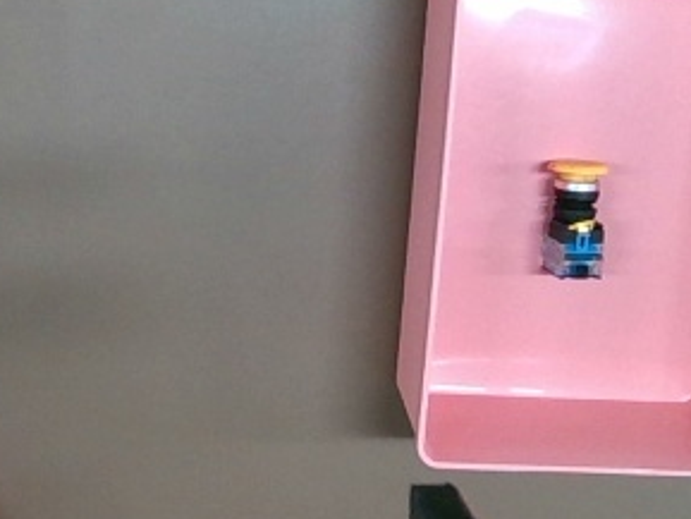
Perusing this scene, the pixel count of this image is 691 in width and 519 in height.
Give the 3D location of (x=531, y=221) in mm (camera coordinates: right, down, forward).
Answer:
(130, -29, 686)

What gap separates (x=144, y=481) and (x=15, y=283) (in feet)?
0.578

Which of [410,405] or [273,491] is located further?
[273,491]

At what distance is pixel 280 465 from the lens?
0.700 m

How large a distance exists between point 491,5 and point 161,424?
0.378 metres

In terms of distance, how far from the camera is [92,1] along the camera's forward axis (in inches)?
23.59

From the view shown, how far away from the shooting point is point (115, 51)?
2.001ft

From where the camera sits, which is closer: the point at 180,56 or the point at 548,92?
the point at 180,56

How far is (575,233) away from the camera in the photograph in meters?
0.655

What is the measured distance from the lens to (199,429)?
0.684 m

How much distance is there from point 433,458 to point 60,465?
270 millimetres

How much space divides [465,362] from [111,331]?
258 mm

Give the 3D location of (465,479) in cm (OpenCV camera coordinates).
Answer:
(8.5, 16.1, 72.7)

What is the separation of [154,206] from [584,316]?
1.053 feet

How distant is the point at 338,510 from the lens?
716 mm

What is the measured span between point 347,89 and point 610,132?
0.619 ft

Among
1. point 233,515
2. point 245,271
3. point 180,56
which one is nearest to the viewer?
point 180,56

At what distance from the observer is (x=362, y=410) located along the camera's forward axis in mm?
700

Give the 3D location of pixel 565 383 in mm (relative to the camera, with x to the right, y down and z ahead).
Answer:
(157, 89, 720)

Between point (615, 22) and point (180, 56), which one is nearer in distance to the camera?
point (180, 56)

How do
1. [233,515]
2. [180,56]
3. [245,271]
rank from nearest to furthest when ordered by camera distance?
[180,56] < [245,271] < [233,515]

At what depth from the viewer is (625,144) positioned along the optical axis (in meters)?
0.684

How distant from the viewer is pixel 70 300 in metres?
0.646
